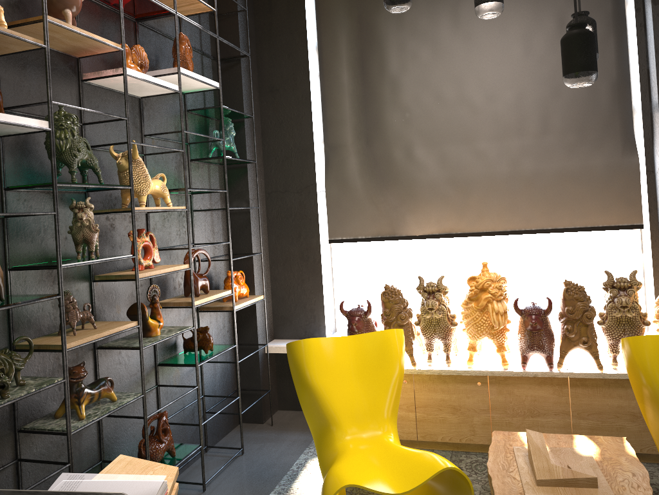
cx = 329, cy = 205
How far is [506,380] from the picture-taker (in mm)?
3428

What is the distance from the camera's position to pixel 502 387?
11.3ft

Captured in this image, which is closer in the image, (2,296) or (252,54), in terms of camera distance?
(2,296)

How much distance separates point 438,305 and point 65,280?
2102 millimetres

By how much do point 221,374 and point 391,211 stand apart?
5.59 feet

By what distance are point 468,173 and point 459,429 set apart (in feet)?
5.64

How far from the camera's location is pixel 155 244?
10.3 feet

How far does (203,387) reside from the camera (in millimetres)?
3791

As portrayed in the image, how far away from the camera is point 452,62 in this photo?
4107 mm

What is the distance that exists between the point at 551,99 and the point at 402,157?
3.58ft

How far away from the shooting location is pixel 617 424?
3253mm

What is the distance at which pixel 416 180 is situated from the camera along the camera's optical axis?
4159 mm

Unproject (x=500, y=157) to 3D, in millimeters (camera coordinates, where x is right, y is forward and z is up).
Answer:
(1204, 4012, 342)

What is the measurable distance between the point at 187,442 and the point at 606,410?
8.28 ft

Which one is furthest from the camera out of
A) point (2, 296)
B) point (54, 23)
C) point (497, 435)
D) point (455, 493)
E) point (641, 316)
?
point (641, 316)

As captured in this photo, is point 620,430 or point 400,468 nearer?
point 400,468

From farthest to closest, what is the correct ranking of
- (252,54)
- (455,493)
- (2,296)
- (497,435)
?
(252,54)
(497,435)
(455,493)
(2,296)

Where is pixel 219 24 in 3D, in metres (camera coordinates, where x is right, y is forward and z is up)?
(-0.83, 4.32, 1.37)

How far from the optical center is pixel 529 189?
3.95 m

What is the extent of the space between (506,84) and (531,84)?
171mm

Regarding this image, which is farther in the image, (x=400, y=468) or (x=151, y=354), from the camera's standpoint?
(x=151, y=354)

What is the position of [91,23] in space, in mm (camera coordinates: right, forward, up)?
(-1245, 2971, 952)

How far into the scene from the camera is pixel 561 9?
3.89 m
